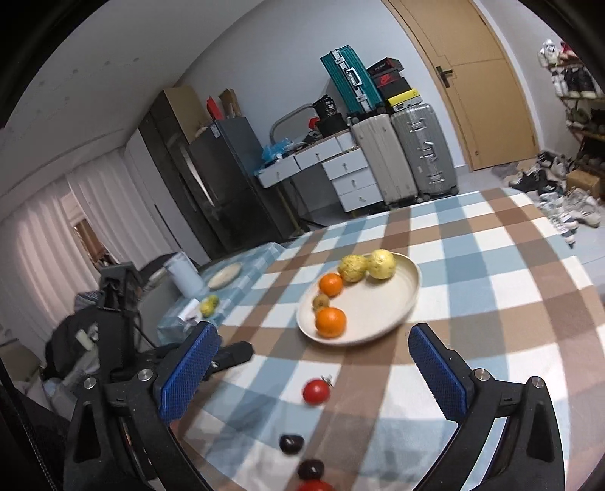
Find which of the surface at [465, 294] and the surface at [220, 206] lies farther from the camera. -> The surface at [220, 206].
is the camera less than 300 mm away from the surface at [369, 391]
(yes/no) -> Yes.
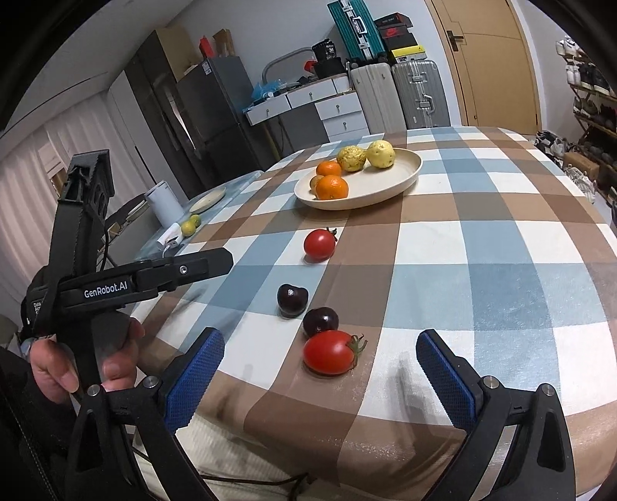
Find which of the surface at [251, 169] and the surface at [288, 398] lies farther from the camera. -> The surface at [251, 169].
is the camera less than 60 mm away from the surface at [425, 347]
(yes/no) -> No.
